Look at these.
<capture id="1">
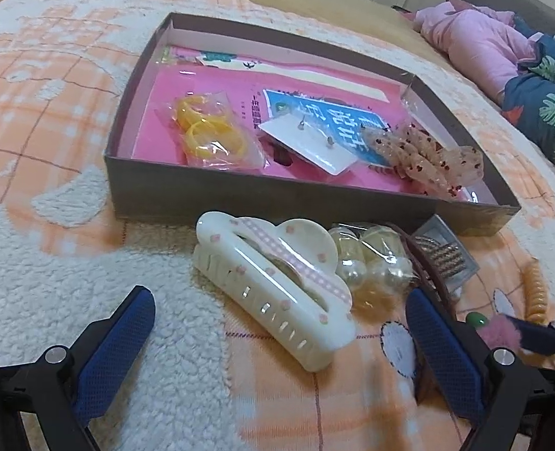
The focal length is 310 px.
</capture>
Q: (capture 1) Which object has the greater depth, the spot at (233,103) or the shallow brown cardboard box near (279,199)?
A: the spot at (233,103)
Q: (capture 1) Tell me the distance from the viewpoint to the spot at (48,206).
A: approximately 0.128 meters
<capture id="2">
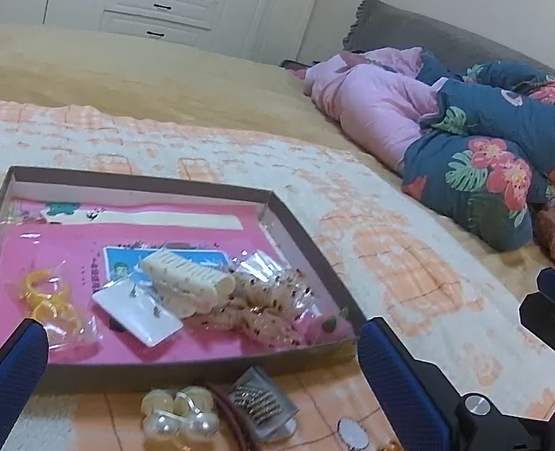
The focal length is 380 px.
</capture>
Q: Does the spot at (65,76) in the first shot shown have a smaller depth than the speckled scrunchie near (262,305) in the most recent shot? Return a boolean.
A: true
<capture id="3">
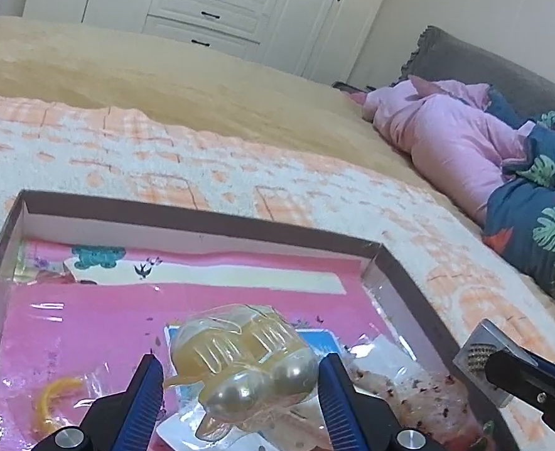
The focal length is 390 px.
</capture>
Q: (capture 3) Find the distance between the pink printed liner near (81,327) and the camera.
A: approximately 0.187 meters
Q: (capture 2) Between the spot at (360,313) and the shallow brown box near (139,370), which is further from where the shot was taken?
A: the spot at (360,313)
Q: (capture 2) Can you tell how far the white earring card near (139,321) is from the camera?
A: approximately 0.256 meters
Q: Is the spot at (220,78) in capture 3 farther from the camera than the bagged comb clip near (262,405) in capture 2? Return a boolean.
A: true
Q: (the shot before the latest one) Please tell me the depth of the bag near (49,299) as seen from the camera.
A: approximately 0.231 meters
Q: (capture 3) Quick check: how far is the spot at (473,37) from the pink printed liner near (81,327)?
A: approximately 2.434 meters
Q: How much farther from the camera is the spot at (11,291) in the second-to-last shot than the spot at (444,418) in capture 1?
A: 0.118 meters
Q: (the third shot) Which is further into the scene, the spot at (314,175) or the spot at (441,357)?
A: the spot at (314,175)
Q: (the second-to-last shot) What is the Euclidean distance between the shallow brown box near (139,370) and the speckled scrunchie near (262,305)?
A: approximately 0.129 meters
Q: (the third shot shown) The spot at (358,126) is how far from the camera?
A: approximately 1.153 meters
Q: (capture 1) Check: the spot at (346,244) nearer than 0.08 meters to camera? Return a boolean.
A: false
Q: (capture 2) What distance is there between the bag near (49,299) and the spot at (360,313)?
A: approximately 0.256 meters
